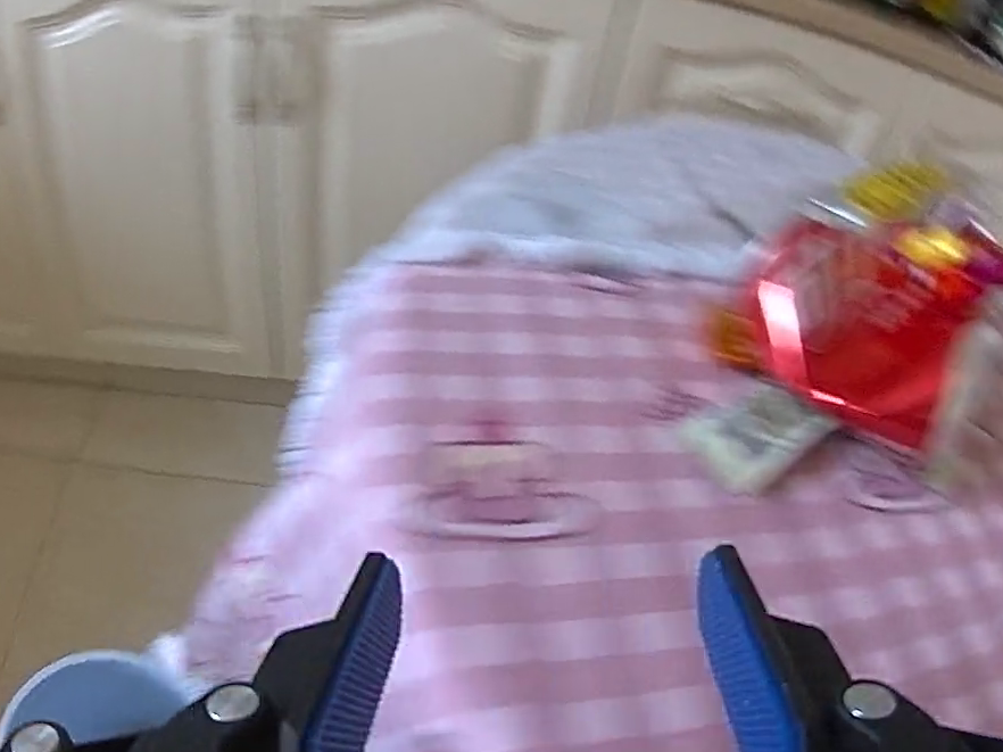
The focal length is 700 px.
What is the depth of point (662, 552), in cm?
21.3
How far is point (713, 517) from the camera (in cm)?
22.7
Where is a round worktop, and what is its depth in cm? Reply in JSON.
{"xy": [881, 597], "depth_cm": 21.3}
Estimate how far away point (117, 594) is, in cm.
83.4
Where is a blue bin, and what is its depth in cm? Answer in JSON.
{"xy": [84, 687], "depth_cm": 54.0}
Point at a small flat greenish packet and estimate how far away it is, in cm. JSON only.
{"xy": [752, 440], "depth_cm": 25.1}
